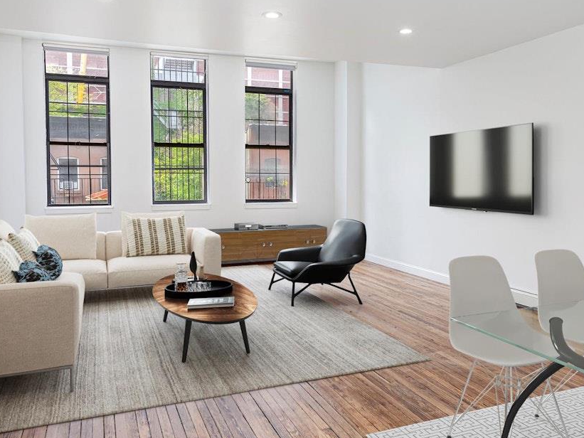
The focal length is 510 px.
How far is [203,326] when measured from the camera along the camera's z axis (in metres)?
4.43

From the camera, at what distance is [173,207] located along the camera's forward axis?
7368mm

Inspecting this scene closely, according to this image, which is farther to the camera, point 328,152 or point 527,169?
point 328,152

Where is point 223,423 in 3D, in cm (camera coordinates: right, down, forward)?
(-35, 107, 273)

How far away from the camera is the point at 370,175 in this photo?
762 cm

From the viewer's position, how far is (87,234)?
5.68 metres

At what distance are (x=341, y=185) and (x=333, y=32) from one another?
3.77 metres

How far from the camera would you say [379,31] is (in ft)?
14.2

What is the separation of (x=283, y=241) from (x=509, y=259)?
3.35 metres

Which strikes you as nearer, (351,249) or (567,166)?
(567,166)

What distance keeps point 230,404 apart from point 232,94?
543 centimetres

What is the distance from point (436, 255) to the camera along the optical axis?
6112 mm

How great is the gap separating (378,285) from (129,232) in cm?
292

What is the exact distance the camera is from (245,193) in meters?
7.77

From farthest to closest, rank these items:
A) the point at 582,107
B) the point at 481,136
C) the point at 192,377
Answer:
the point at 481,136 → the point at 582,107 → the point at 192,377

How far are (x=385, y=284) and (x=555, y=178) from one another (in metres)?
2.29

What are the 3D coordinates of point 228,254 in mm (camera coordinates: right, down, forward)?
(-884, 498, 7233)

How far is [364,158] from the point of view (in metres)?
7.77

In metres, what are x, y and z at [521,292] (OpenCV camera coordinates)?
(2.22, 0.71, 4.88)

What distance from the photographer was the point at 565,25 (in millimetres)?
4160

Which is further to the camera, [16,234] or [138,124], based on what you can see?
[138,124]

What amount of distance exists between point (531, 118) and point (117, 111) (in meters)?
5.24

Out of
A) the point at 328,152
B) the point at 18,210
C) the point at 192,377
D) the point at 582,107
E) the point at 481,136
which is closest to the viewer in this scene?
the point at 192,377
